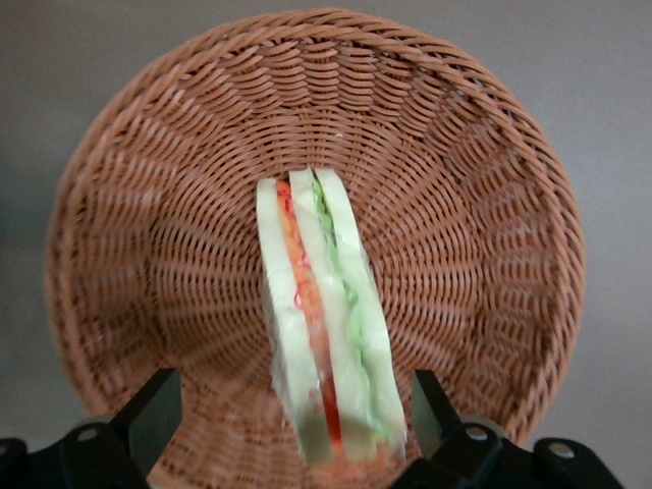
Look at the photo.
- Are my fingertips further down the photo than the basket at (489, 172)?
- yes
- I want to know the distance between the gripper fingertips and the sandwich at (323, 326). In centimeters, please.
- 2.4 centimeters
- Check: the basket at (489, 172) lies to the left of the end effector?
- no
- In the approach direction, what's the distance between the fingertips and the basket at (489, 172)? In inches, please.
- 2.9 inches
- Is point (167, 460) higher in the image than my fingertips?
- no
